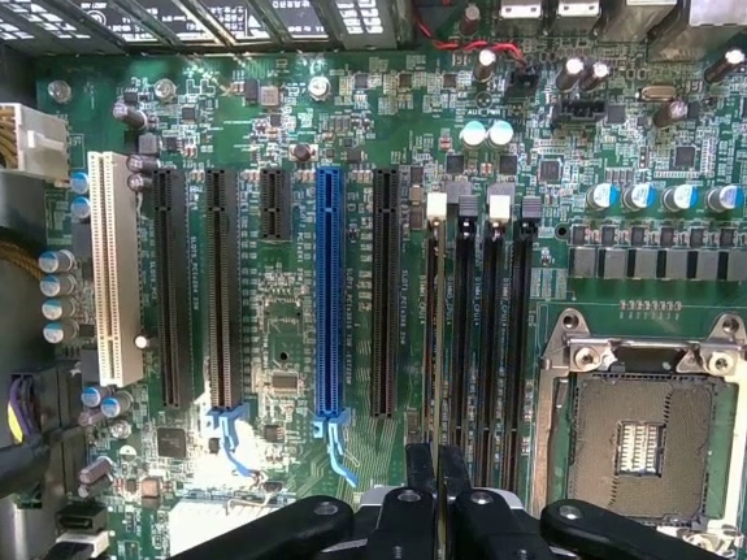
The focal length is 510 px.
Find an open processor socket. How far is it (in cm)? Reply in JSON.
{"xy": [643, 435], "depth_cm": 18.8}
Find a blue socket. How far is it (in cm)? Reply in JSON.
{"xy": [329, 299], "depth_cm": 18.5}
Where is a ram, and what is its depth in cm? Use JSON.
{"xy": [433, 338], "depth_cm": 19.0}
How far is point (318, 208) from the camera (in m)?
0.179
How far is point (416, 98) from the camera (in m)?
0.180
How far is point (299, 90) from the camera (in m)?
0.183
